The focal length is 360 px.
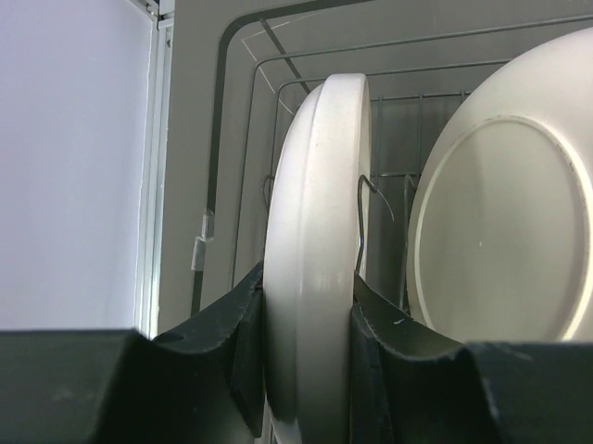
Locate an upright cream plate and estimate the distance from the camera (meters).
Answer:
(320, 185), 0.103 meters

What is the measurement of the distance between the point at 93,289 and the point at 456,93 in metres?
0.401

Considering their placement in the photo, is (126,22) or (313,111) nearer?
(313,111)

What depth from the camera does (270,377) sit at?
10.3cm

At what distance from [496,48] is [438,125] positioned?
7.2 cm

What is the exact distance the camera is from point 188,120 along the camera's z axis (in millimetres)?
380

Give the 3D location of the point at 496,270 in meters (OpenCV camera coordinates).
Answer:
(0.088, 0.022, 0.162)

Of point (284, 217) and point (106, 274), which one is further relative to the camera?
point (106, 274)

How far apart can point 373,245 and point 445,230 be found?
10.0 cm

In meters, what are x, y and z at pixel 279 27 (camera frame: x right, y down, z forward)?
(-0.022, -0.192, 0.353)

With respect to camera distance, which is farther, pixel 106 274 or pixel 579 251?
pixel 106 274

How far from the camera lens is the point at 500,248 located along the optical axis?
0.526ft

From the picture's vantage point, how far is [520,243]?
5.90 inches

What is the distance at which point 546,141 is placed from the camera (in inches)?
5.44

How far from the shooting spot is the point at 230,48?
1.217ft

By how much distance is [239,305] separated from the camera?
0.096 meters

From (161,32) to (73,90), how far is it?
0.132m

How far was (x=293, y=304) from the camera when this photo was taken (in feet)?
0.320

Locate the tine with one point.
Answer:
(361, 227)
